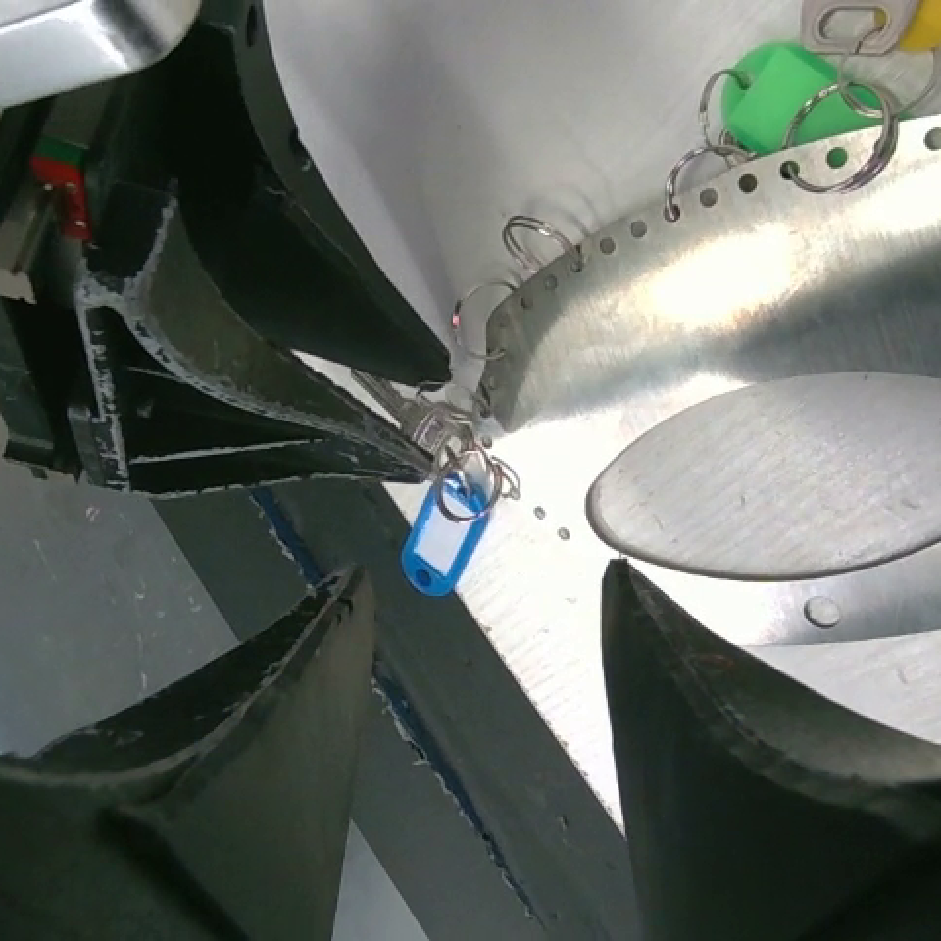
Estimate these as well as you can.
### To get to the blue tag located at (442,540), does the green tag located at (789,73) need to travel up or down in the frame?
down

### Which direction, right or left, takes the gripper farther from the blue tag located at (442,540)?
right

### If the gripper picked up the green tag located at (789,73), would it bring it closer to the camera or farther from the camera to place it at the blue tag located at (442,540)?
farther

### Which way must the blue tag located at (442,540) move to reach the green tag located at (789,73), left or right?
right

